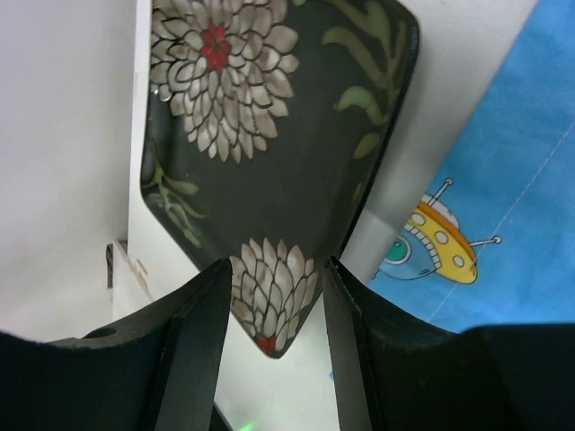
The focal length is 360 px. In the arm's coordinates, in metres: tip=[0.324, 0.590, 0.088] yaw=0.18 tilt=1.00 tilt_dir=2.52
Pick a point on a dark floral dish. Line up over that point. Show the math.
Dark floral dish: pixel (276, 94)
Where the gripper would land: (331, 246)
Error right in the image ~ -0.040 m
Error up in the image ~ 0.073 m
Image right, in the arm's axes = (cos(yaw), sin(yaw)) = (cos(0.18), sin(0.18)) = (0.984, 0.179)
Image up, in the arm's axes = (-sin(yaw), cos(yaw)) = (-0.179, 0.984)
Move = error right * image right + error up * image up = -0.040 * (0.984, 0.179) + 0.073 * (-0.179, 0.984) = (-0.052, 0.065) m
New position = tip + move = (0.324, 0.590) + (-0.052, 0.065) = (0.272, 0.655) m
Length of the move = sqrt((-0.052)**2 + 0.065**2) = 0.083 m
Lined up before the move (within 0.02 m)? 0.083 >= 0.02, so no
